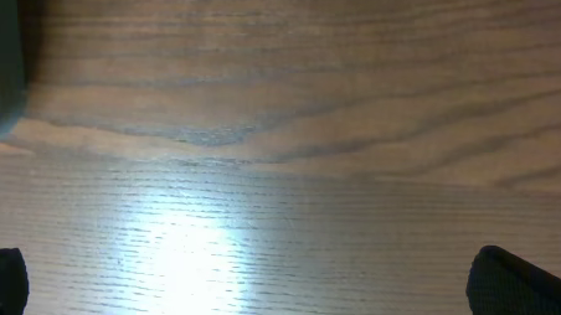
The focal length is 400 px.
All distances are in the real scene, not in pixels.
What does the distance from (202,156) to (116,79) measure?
7.1cm

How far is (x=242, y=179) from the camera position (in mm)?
246

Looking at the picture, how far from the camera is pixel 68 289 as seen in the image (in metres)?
0.27

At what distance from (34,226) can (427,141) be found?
258mm

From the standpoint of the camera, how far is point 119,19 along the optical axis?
228 mm

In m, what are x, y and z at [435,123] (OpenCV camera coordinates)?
(0.086, -0.019, 0.231)

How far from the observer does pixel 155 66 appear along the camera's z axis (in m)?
0.23

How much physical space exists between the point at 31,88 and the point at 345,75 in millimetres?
194

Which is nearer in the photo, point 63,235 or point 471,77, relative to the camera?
point 471,77

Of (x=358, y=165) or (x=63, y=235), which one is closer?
(x=358, y=165)

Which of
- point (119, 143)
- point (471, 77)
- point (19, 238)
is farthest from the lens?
point (19, 238)

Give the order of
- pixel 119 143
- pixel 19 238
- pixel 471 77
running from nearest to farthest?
pixel 471 77 < pixel 119 143 < pixel 19 238

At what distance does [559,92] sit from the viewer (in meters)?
0.22

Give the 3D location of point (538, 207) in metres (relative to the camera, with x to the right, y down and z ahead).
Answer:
(0.145, 0.028, 0.238)

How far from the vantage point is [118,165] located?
9.81 inches

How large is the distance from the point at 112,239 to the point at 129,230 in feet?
0.05

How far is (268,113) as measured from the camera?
236 mm

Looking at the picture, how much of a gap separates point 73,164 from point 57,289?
93mm

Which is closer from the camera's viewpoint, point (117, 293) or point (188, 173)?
point (188, 173)

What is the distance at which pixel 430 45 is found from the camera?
22.1cm

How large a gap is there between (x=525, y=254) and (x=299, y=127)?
15.0cm

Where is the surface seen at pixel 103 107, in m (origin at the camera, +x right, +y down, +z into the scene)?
(-0.110, -0.031, 0.241)

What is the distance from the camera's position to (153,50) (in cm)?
23.1
